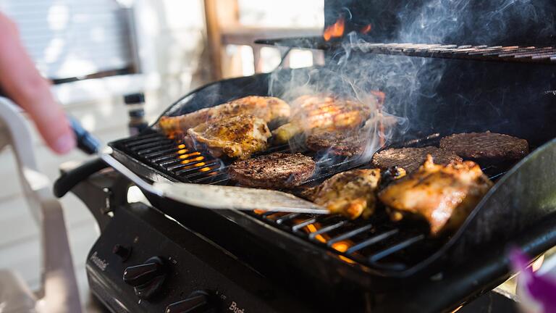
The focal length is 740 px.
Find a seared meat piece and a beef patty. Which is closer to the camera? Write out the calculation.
Seared meat piece: at (228, 110), depth ≈ 108.2 cm
Beef patty: at (412, 157), depth ≈ 89.0 cm
Comparison: 89.0 < 108.2
Closer to the camera: beef patty
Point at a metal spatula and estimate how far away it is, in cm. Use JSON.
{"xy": [203, 190], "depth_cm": 69.5}
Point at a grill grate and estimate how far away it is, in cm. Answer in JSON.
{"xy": [313, 228], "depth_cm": 77.9}
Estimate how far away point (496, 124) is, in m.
0.967
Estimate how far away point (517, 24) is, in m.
0.904
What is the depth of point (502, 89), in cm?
93.9
